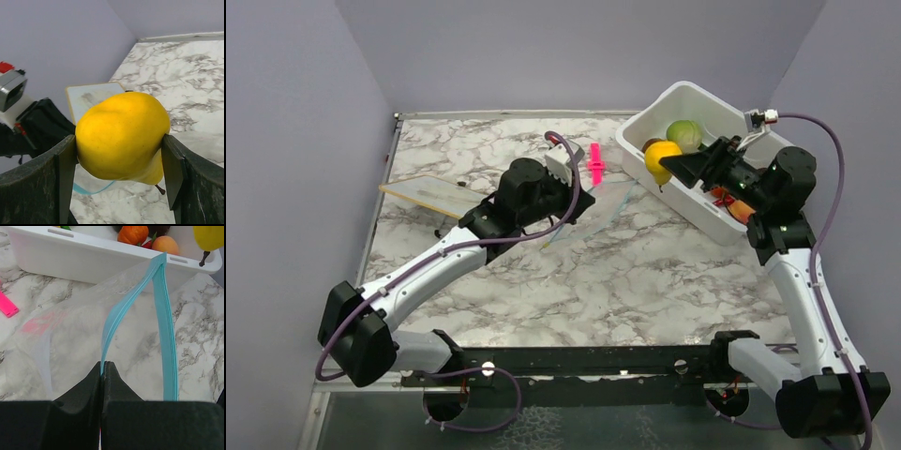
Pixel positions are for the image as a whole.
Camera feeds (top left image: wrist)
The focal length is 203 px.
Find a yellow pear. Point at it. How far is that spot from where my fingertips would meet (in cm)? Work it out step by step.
Where the fingertips would meet: at (120, 138), depth ≈ 14.9 cm
Yellow pear: at (120, 126), depth ≈ 12.3 cm
Ahead = object depth - fingertip depth = 12.3 - 14.9 = -2.6 cm
Right of the fingertips ≈ 0.1 cm
Down from the fingertips ≈ -1.0 cm
Distance = sqrt(ahead^2 + right^2 + down^2) = sqrt((-2.6)^2 + 0.1^2 + (-1.0)^2) = 2.8 cm
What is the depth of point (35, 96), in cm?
79.5
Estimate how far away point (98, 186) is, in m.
0.614
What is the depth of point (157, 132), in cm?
13.2
